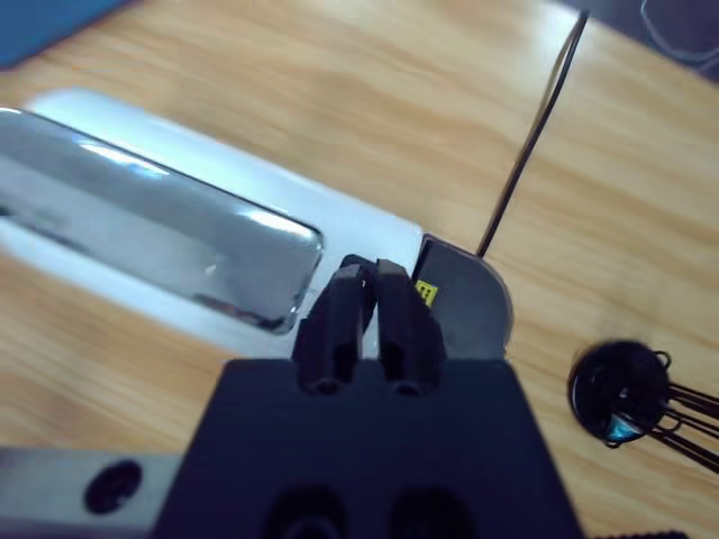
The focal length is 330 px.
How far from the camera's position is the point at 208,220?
0.461 ft

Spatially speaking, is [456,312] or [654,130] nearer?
[456,312]

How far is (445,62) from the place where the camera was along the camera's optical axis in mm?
354

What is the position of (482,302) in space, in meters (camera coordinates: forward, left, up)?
(0.194, -0.066, -0.010)

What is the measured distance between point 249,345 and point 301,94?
307mm

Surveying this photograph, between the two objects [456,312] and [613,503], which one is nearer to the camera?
[456,312]

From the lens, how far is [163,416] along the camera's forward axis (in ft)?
1.20

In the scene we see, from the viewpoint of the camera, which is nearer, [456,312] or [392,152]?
[456,312]

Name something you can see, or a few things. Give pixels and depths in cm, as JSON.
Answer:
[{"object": "chrome lever", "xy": [147, 241], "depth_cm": 14.1}]

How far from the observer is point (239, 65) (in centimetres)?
35.4

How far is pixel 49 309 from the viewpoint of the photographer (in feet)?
1.19

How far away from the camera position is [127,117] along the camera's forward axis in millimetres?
155

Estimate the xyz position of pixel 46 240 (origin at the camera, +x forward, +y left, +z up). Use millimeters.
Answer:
(145, 143, 19)

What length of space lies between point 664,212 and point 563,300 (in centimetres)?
14.7

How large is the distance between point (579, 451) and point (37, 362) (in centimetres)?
61.2

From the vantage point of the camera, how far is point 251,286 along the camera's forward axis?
0.465 ft

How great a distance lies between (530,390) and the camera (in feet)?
1.20

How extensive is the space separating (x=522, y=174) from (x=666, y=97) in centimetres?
18.3
